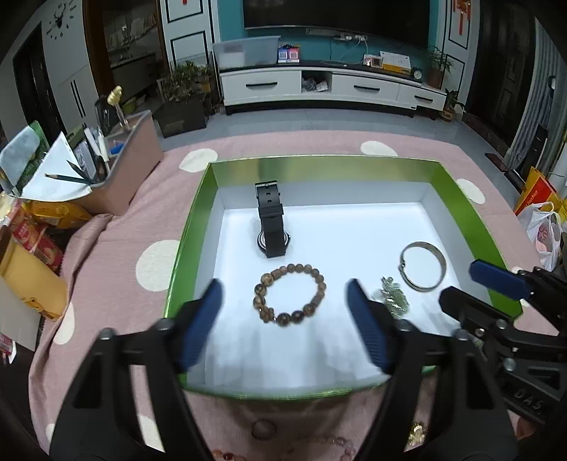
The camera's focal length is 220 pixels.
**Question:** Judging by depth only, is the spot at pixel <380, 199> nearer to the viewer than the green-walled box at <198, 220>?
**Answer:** no

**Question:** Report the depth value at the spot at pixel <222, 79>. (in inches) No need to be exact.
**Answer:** 52 in

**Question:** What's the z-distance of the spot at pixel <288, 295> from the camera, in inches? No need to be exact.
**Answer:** 8 in

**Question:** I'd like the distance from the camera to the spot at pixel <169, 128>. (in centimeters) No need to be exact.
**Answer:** 137 cm

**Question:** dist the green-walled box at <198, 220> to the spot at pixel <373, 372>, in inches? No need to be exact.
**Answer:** 8 in

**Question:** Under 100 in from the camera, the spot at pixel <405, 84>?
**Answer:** yes

